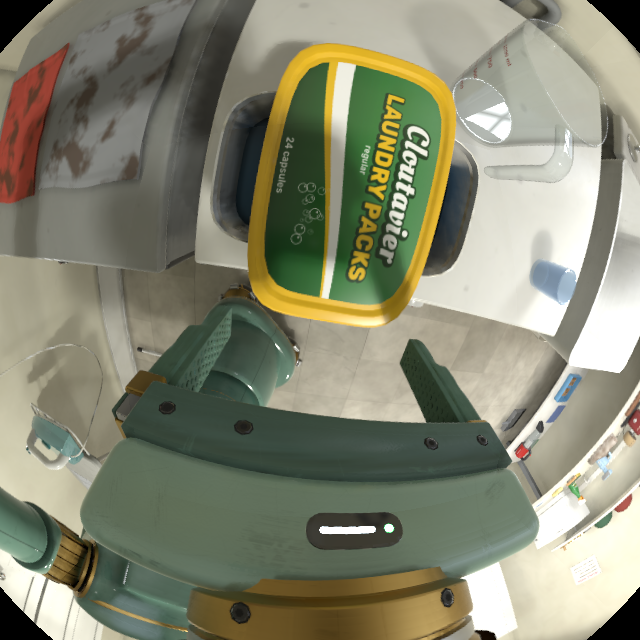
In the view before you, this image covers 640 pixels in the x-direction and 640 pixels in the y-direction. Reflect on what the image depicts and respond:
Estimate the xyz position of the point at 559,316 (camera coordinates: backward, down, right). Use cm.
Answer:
(-30.4, -0.6, 42.9)

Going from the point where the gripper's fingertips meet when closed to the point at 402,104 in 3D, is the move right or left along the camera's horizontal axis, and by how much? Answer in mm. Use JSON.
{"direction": "right", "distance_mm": 48}

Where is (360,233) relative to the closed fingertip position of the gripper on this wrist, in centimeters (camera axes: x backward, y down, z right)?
(1.4, -6.1, 2.3)

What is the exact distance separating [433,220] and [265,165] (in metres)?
0.103

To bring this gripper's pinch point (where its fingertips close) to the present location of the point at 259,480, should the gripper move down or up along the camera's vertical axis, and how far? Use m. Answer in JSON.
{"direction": "down", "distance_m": 0.022}

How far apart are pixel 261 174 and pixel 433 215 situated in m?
0.103

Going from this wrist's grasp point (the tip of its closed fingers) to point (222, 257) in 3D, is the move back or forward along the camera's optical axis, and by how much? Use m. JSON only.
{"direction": "forward", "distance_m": 0.110}

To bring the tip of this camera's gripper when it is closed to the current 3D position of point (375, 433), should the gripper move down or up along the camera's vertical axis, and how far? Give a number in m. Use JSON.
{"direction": "down", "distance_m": 0.020}

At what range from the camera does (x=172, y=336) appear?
1273 millimetres

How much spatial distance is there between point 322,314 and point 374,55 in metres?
0.172

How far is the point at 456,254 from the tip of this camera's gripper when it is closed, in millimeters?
111

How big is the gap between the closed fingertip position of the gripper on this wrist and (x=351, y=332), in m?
1.138

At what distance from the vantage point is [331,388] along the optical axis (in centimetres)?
144.1

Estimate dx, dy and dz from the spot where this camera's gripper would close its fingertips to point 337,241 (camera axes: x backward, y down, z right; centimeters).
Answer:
(1.2, -5.6, 1.0)

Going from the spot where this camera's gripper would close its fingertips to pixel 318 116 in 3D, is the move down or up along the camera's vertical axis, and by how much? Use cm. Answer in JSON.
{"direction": "up", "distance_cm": 12.4}

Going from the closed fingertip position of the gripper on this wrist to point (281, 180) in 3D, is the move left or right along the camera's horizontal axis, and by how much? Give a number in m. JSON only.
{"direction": "left", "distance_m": 0.022}

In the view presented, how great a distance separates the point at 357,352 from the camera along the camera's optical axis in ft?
4.371

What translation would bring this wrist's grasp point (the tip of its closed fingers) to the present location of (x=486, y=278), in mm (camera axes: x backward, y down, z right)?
(-124, -65, 218)

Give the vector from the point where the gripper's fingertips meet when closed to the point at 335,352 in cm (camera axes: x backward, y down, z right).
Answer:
(-117.7, 16.3, 8.2)

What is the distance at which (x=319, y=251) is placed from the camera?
14.3 centimetres
